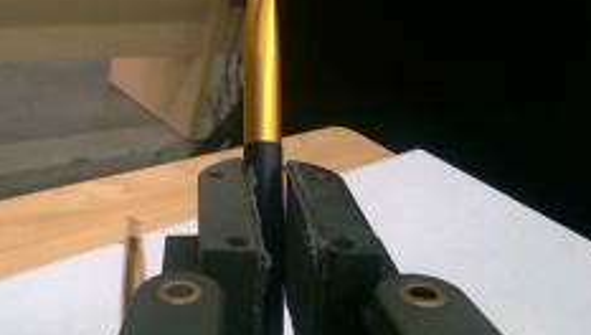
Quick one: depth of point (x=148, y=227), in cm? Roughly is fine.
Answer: Around 40 centimeters.
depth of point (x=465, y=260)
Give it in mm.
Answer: Around 456 millimeters.
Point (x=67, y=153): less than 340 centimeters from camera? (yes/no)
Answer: Yes.
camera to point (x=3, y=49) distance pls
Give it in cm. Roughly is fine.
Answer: Around 138 centimeters.
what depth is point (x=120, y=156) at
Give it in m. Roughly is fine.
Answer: Around 1.81 meters.
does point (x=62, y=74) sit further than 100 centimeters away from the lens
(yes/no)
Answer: Yes.
